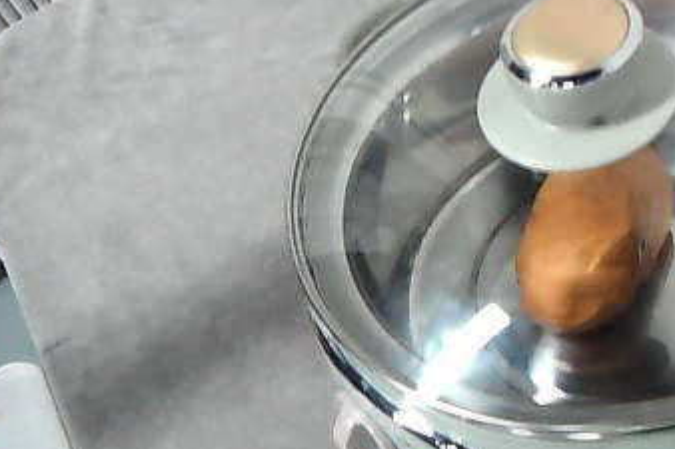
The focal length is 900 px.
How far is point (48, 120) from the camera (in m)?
0.66
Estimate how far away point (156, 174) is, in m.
0.60
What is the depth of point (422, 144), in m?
0.42
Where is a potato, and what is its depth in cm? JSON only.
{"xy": [598, 230], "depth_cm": 36.1}
